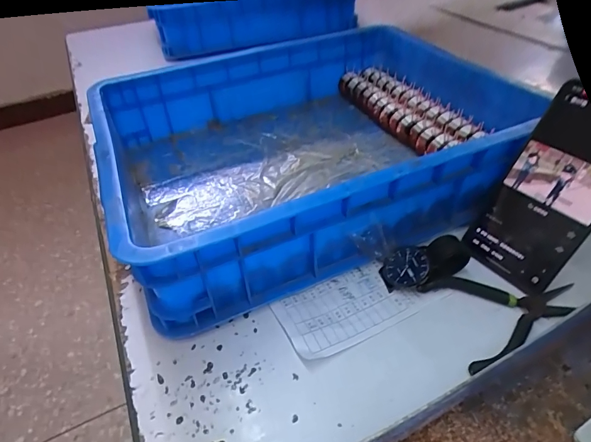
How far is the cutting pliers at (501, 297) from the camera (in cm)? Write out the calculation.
Edge pixels: (468, 373), (575, 308)
True span across the view ≈ 10.0 cm
Apparent span = √((575 - 468)² + (373 - 308)²) = 125 px
Focal length ≈ 390 px
Distance from the camera = focal length · true span / apparent span = 390 · 10.0 / 125 = 31.2 cm
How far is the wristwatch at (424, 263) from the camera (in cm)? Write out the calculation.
Edge pixels: (379, 274), (467, 250)
True span across the view ≈ 7.9 cm
Apparent span = √((467 - 379)² + (274 - 250)²) = 91 px
Distance from the camera = focal length · true span / apparent span = 390 · 7.9 / 91 = 33.9 cm
